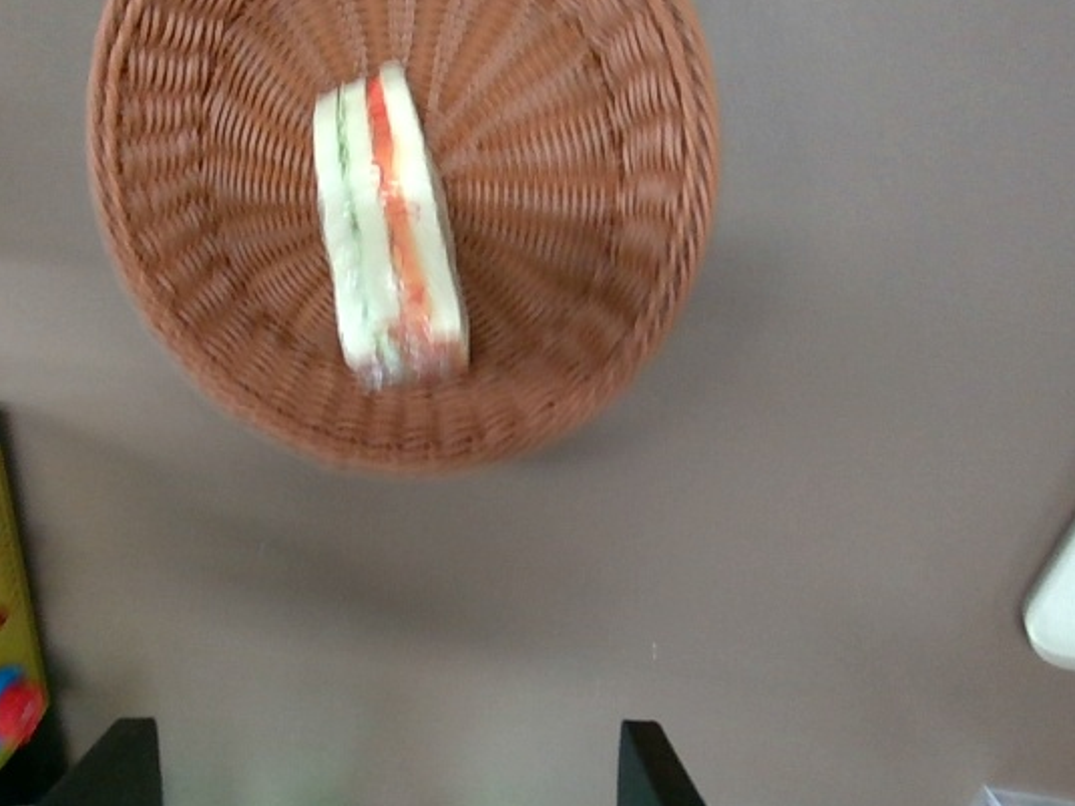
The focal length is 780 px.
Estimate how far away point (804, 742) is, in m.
0.55
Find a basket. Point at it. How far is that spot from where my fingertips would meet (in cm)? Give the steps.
Where the fingertips would meet: pixel (395, 730), depth ~ 16.3 cm
Basket: pixel (609, 292), depth ~ 40.7 cm
Forward = object depth - fingertip depth = 40.7 - 16.3 = 24.4 cm
Right of the fingertips ~ 9.4 cm
Down from the fingertips ~ -15.1 cm
Distance = sqrt(forward**2 + right**2 + down**2) = sqrt(24.4**2 + 9.4**2 + (-15.1)**2) = 30.2 cm
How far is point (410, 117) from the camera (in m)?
0.35
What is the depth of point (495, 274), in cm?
42.0
